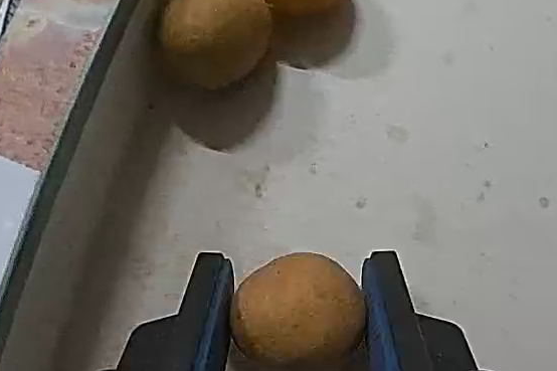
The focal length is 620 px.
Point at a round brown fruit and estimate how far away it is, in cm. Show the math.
Position in the image: (216, 25)
Edge pixels: (159, 34), (269, 34)
Span in the image = 269 − 159 = 110 px
Real span ≈ 2.5 cm
Depth = focal length × real span ÷ span in the image = 620 × 2.5 ÷ 110 = 14.1 cm
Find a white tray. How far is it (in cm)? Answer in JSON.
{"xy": [518, 116], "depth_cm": 14.4}
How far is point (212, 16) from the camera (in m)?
0.131
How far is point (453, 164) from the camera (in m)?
0.140
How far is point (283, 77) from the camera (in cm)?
14.9
